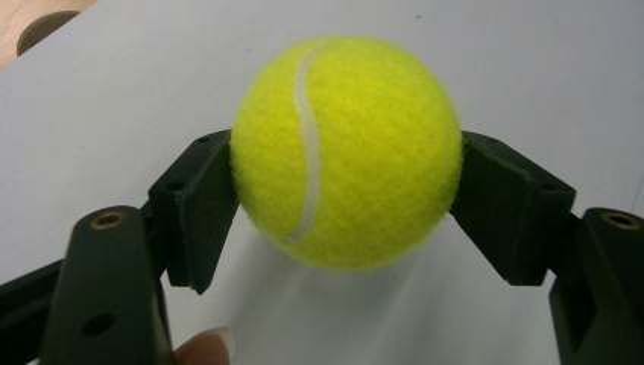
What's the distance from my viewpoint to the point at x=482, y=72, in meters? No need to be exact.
I'd estimate 0.19 meters.
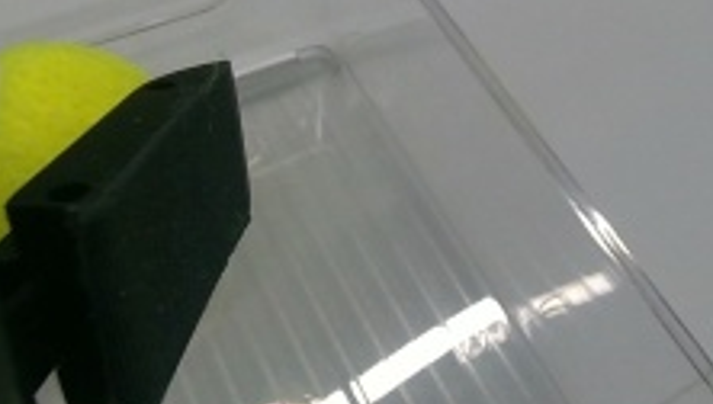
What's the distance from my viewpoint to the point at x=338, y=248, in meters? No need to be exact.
I'd estimate 0.23 meters.
